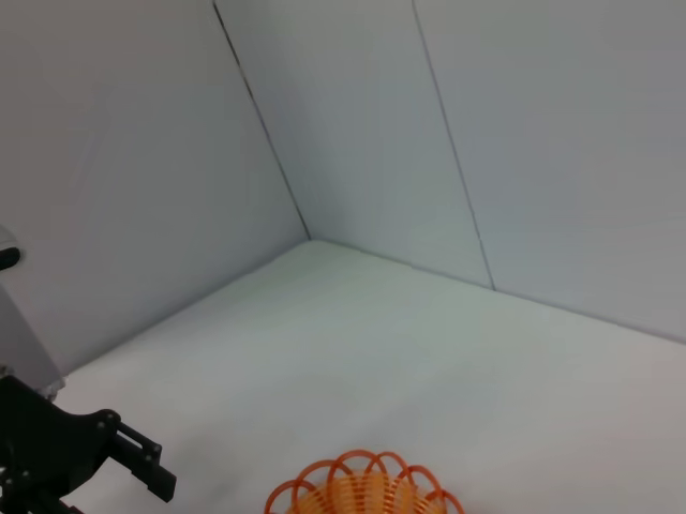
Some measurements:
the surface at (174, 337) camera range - 32.8 inches
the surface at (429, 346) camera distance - 24.6 inches
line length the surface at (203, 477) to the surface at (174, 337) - 11.9 inches
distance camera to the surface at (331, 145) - 31.8 inches
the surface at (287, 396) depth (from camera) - 24.7 inches
